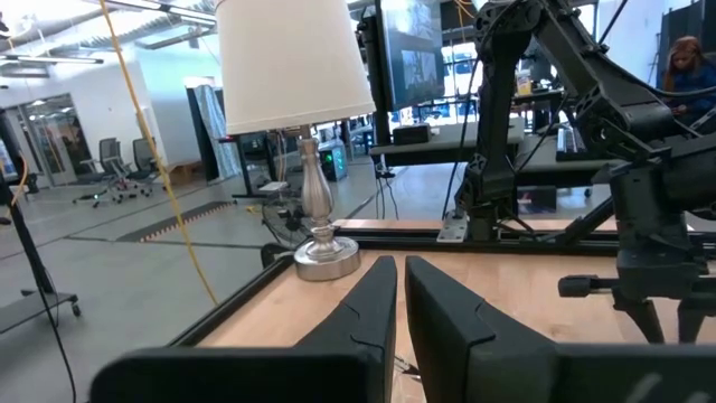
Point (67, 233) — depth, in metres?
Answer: approximately 4.444m
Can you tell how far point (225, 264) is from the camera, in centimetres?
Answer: approximately 292.7cm
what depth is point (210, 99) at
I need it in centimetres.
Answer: approximately 557.3cm
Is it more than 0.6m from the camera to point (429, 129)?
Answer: yes
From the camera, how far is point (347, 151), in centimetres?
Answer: approximately 575.9cm
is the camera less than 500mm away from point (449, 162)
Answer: no
